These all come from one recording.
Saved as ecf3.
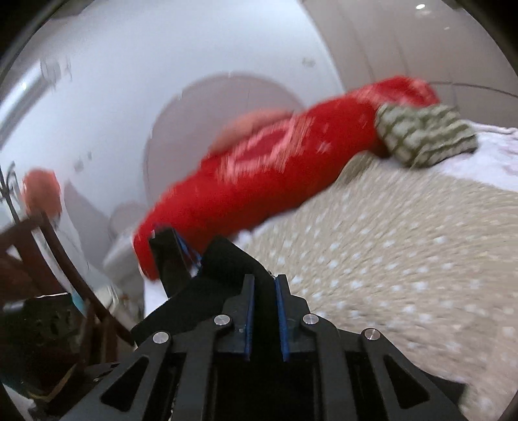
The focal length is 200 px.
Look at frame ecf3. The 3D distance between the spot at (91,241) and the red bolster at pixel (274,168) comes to 1477 mm.
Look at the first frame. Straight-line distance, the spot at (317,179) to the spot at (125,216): 1278 mm.
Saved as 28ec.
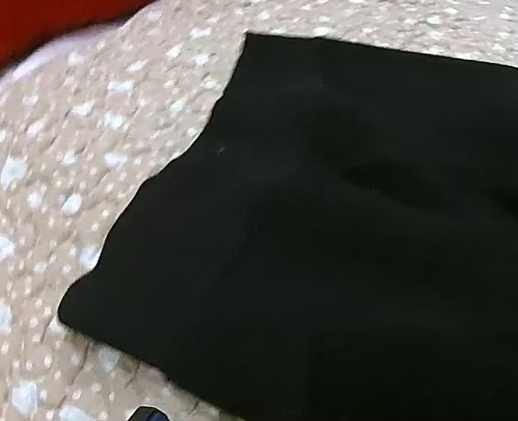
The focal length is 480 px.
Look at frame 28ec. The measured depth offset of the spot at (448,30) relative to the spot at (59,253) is 167 mm.
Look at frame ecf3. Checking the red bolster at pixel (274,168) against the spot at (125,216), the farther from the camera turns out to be the spot at (125,216).
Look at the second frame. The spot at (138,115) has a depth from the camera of 271 mm.
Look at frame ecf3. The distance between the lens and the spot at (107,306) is 704 mm.
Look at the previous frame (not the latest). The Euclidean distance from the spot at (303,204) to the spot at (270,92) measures 1395 mm.
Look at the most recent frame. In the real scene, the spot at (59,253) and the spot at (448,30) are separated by 342 mm, point to point.
